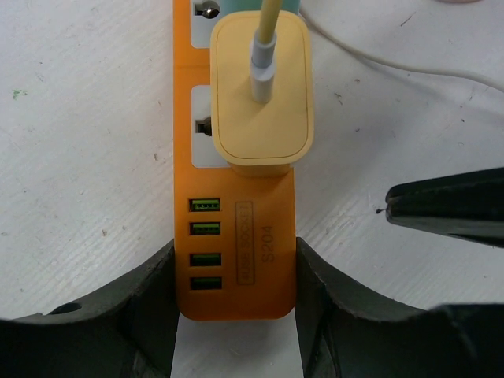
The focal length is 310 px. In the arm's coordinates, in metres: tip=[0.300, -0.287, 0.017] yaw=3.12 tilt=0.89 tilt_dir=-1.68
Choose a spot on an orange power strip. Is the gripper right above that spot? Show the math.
Orange power strip: at (279, 236)
Going straight down, the gripper lands at: (240, 242)
Gap right in the picture ≈ 0.014 m
Gap up in the picture ≈ 0.005 m
Picture right, in the arm's axes = (cos(yaw), sin(yaw)) = (cos(3.12), sin(3.12)) = (-1.000, 0.022)
Picture up, in the arm's axes = (-sin(yaw), cos(yaw)) = (-0.022, -1.000)
Move = gap right × picture right + gap up × picture up = 0.014 × (-1.000, 0.022) + 0.005 × (-0.022, -1.000) = (-0.014, -0.005) m
Target = tip + move = (0.300, -0.287) + (-0.014, -0.005) = (0.286, -0.292) m
Distance to move = √((-0.014)² + (-0.005)²) = 0.015 m
Lined up (within 0.02 m)? 0.015 < 0.02, so yes
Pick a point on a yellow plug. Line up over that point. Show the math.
Yellow plug: at (236, 102)
Going straight down, the gripper lands at: (240, 242)
Gap right in the picture ≈ -0.006 m
Gap up in the picture ≈ 0.046 m
Picture right, in the arm's axes = (cos(yaw), sin(yaw)) = (cos(3.12), sin(3.12)) = (-1.000, 0.022)
Picture up, in the arm's axes = (-sin(yaw), cos(yaw)) = (-0.022, -1.000)
Move = gap right × picture right + gap up × picture up = -0.006 × (-1.000, 0.022) + 0.046 × (-0.022, -1.000) = (0.005, -0.046) m
Target = tip + move = (0.300, -0.287) + (0.005, -0.046) = (0.305, -0.333) m
Distance to move = √(0.005² + (-0.046)²) = 0.046 m
Lined up already (within 0.02 m)? 0.046 ≥ 0.02, so no
